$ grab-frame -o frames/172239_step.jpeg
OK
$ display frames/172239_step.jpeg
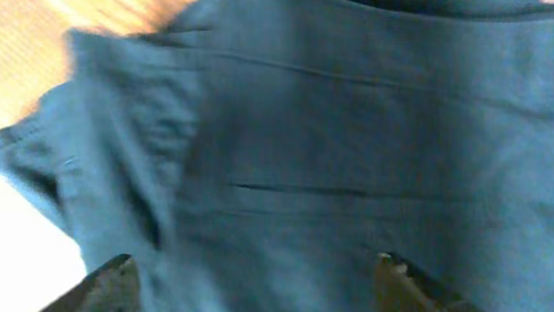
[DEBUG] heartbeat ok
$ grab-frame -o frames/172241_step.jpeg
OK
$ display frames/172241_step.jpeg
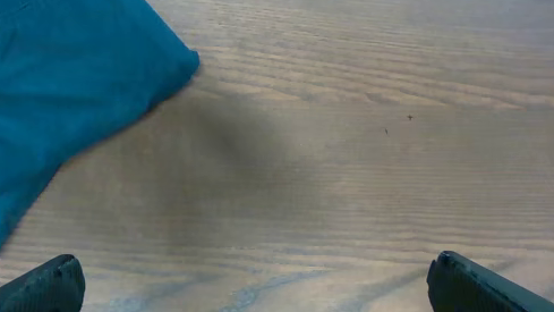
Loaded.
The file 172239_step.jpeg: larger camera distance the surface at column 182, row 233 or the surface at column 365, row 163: surface at column 365, row 163
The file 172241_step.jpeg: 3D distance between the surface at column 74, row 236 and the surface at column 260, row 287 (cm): 16.9
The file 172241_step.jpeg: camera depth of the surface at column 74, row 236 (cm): 31.3
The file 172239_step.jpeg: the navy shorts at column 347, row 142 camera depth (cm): 22.6
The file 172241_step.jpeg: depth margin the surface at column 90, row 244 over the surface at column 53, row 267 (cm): 23.2
